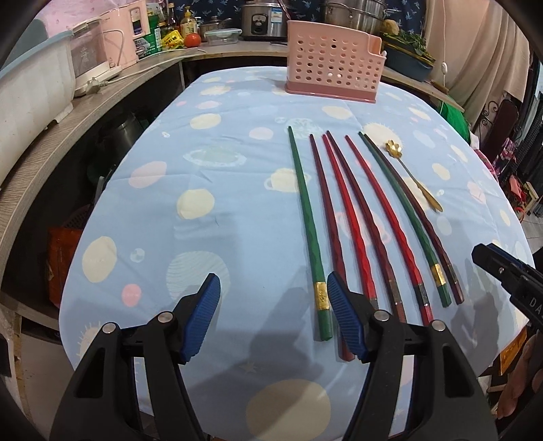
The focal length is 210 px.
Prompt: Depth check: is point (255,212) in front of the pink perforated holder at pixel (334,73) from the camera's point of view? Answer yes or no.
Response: yes

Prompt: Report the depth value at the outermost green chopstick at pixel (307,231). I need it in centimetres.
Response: 16.4 centimetres

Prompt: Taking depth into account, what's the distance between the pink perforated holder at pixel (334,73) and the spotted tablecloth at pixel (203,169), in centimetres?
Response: 29.5 centimetres

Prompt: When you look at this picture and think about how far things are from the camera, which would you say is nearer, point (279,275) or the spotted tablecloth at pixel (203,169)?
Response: point (279,275)

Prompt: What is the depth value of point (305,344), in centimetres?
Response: 11.5 centimetres

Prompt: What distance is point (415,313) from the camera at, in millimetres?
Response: 121 millimetres

